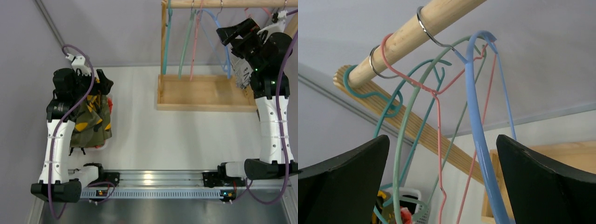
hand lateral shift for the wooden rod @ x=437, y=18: 0.2 in to the left
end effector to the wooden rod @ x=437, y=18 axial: 3.9 in
